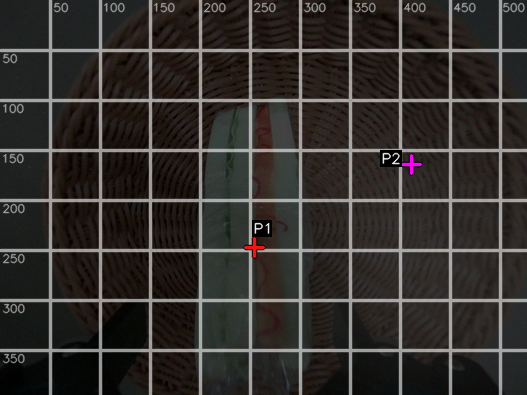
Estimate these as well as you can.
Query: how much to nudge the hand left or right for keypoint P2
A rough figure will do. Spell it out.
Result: Eleven centimetres right
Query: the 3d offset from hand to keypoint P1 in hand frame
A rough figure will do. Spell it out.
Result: One centimetre right, three centimetres up and one centimetre back
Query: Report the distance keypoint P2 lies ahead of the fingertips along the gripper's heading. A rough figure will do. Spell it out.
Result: Seven centimetres
